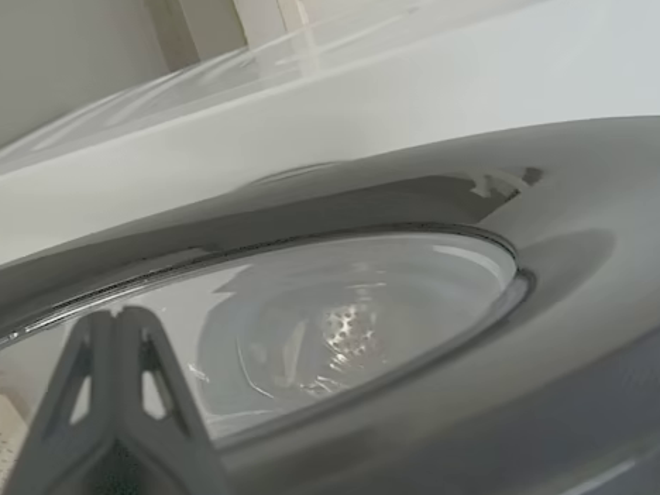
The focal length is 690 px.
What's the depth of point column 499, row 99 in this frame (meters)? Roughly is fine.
Roughly 0.43m from the viewpoint.

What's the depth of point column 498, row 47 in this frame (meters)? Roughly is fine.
Roughly 0.41m from the viewpoint.

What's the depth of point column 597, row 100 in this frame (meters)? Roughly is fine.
Roughly 0.42m from the viewpoint.

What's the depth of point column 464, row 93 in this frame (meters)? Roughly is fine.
Roughly 0.43m from the viewpoint.

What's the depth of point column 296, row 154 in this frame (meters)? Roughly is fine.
Roughly 0.47m from the viewpoint.

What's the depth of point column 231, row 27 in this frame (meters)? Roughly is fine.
Roughly 1.18m from the viewpoint.

